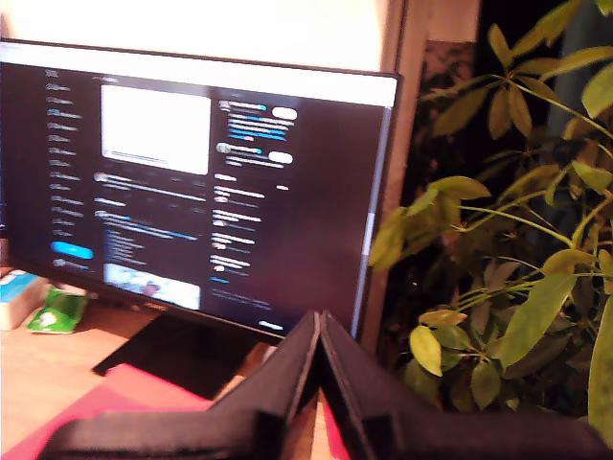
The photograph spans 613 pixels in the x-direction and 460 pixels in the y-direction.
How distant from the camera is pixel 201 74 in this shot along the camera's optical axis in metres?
0.500

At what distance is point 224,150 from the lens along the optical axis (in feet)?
1.675

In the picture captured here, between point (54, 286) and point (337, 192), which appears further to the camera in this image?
point (54, 286)

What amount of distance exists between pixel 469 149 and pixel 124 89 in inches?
17.34

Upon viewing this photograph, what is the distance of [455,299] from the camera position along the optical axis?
51.4cm

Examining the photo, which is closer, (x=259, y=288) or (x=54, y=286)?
(x=259, y=288)

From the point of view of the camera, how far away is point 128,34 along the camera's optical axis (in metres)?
0.605

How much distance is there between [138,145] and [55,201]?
6.70 inches

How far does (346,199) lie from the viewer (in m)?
0.477

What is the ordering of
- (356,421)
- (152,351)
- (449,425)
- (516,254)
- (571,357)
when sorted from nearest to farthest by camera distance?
(449,425) < (356,421) < (571,357) < (516,254) < (152,351)

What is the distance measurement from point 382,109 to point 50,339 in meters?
0.618

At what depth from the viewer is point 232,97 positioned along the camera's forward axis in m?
0.494

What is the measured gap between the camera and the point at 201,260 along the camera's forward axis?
55.5 centimetres

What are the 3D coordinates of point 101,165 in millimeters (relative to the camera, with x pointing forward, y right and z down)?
(573, -276, -85)

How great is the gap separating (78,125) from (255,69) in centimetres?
26.3

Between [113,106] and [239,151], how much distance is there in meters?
0.181

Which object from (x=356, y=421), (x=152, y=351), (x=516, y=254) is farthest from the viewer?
(x=152, y=351)

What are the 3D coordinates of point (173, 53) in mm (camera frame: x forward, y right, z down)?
(509, -161, -206)

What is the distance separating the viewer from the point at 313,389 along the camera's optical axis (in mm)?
111

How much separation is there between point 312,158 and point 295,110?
55 millimetres

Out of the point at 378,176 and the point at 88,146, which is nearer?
the point at 378,176

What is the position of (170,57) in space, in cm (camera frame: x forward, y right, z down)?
(50.8, -16.4, -20.0)

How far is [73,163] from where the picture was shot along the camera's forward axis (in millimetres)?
588
